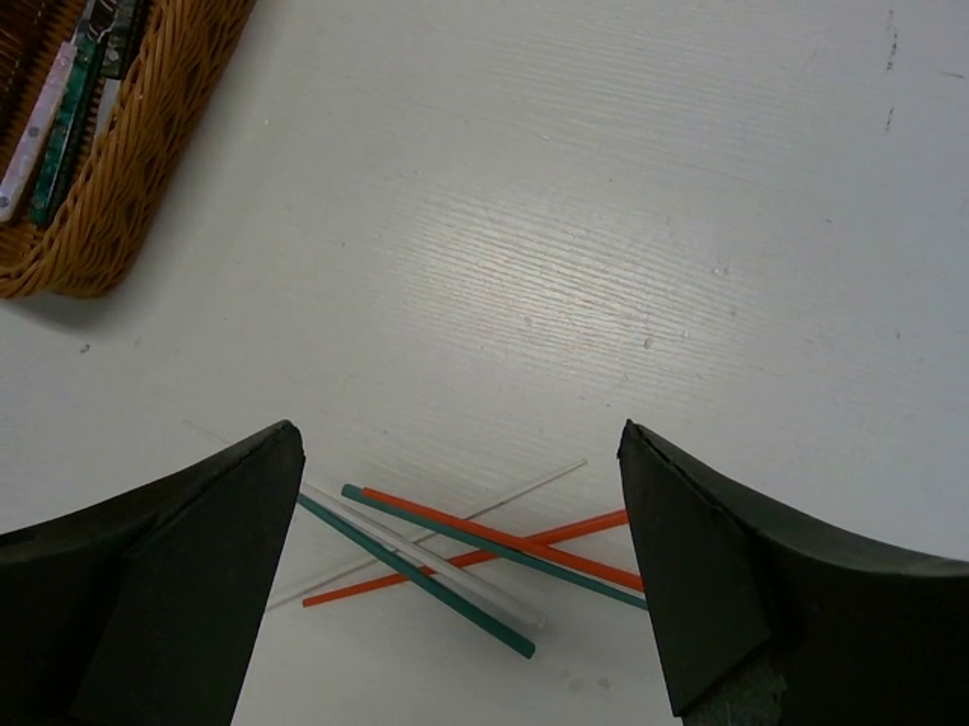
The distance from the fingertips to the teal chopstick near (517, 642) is 8 in.
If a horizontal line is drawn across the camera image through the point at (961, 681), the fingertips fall above it.
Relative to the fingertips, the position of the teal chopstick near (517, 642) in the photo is lower.
